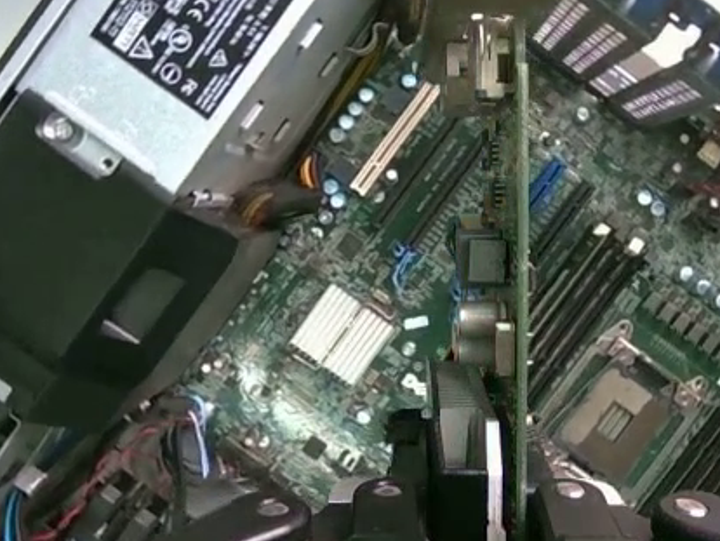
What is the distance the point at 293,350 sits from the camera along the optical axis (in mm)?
388

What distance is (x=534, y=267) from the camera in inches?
14.88

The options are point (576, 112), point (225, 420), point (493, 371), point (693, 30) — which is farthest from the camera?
point (225, 420)

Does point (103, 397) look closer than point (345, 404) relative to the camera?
Yes

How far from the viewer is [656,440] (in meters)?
0.384

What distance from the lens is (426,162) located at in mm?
373

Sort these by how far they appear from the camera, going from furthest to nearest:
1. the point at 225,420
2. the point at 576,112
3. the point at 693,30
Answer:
the point at 225,420 → the point at 576,112 → the point at 693,30

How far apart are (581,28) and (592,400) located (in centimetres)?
20.6

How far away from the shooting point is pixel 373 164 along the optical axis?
1.203 feet

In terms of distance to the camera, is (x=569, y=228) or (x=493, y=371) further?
(x=569, y=228)

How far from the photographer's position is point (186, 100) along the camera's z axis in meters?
0.241

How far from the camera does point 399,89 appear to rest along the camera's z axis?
37.1 cm

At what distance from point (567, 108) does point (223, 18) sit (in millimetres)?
212

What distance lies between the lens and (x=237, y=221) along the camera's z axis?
0.993 ft

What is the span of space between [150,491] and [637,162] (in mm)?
317

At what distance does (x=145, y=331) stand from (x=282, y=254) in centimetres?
12.8

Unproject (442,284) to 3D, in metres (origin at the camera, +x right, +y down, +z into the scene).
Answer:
(0.047, 0.008, 0.384)

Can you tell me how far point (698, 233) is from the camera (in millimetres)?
372

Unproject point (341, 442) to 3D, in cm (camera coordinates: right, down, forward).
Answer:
(-1.0, 9.7, 39.6)

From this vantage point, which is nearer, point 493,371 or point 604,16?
point 493,371

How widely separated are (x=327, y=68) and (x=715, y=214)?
0.231 meters

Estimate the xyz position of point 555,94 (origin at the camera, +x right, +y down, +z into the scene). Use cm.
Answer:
(10.9, -9.8, 37.0)

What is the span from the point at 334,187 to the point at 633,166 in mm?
169
